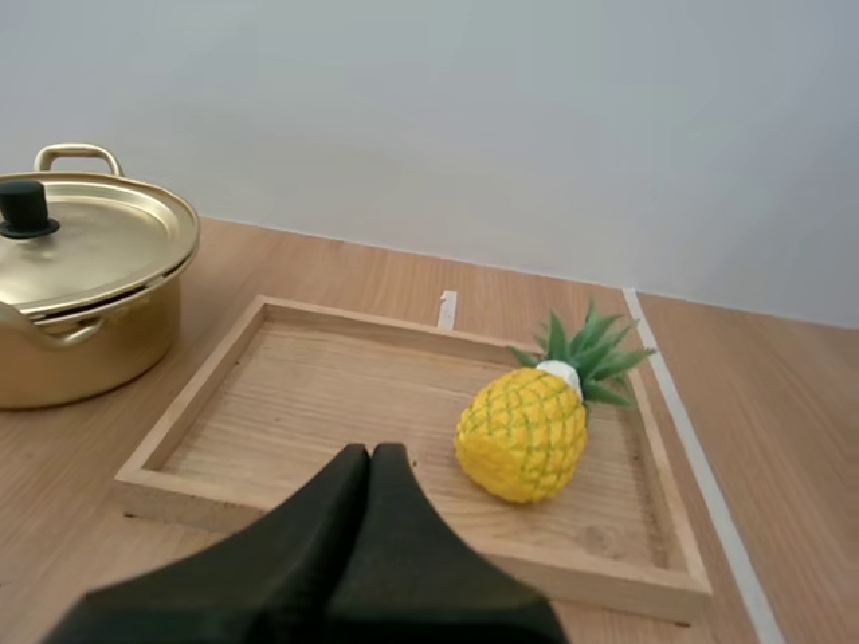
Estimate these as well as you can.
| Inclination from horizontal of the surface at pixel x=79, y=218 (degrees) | 8 |
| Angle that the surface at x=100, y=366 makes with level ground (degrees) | 79 |
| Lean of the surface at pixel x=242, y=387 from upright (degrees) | 89 |
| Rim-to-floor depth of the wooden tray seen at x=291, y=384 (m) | 0.016 |
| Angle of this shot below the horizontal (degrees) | 34 |
